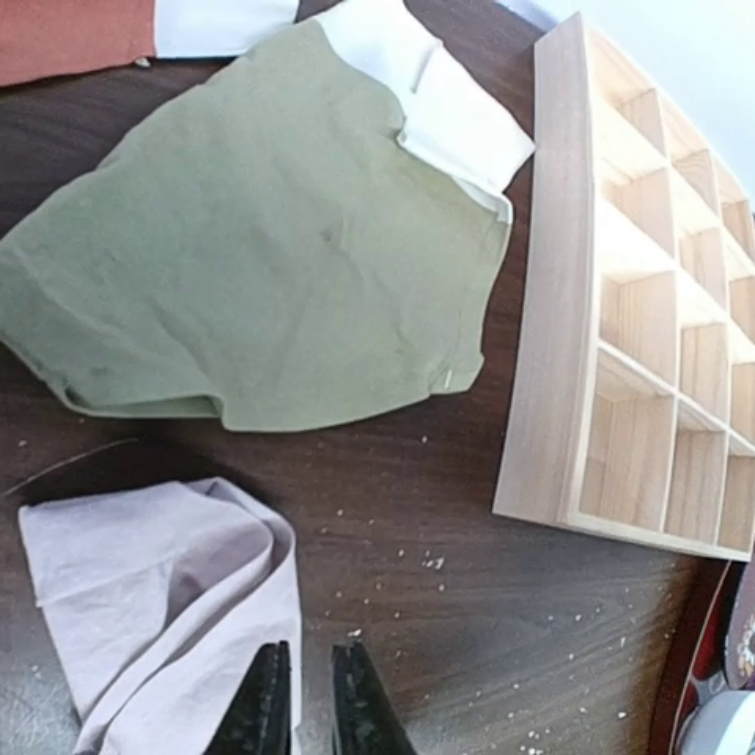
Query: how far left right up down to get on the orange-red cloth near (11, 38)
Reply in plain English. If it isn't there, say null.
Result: 132mm left and 155mm up, then it's aligned.
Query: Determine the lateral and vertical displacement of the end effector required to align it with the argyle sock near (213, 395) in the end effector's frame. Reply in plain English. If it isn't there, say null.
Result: null
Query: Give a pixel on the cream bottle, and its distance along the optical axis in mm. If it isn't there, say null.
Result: null
